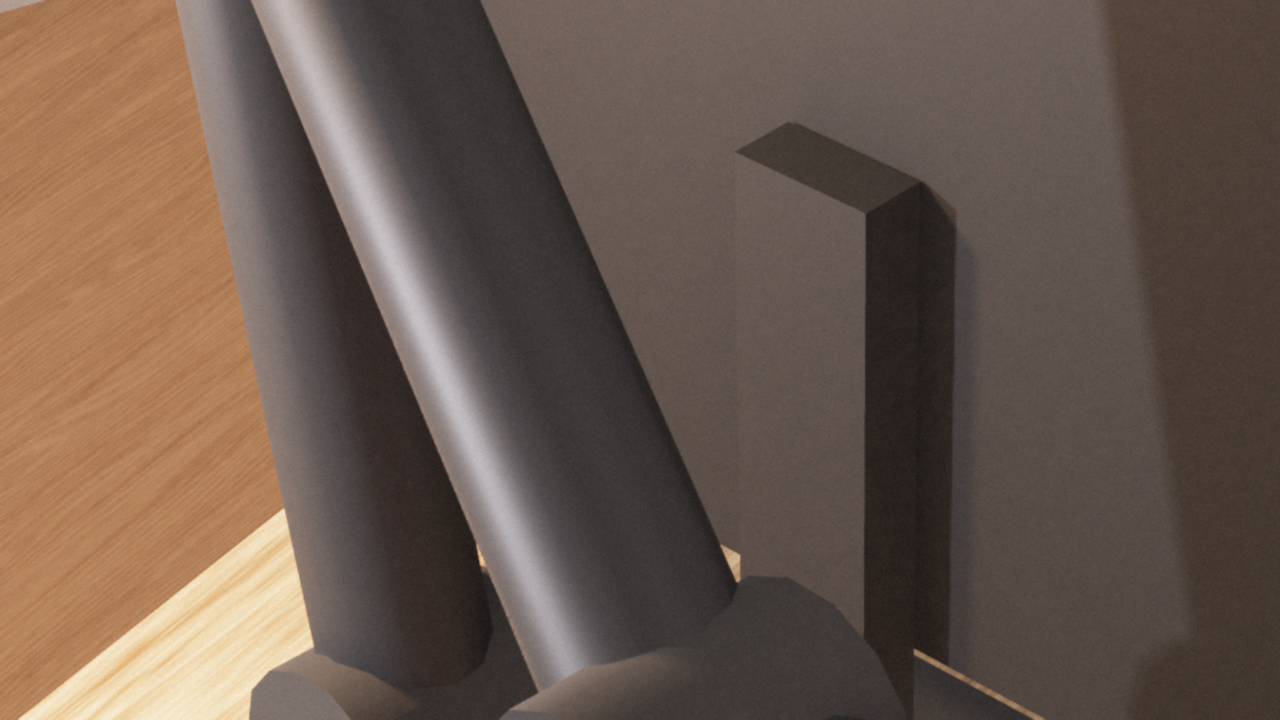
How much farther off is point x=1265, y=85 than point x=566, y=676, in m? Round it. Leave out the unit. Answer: 0.3
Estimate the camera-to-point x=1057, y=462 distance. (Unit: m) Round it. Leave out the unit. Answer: 1.5
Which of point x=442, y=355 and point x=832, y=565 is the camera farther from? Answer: point x=832, y=565
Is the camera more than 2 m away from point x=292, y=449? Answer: No.
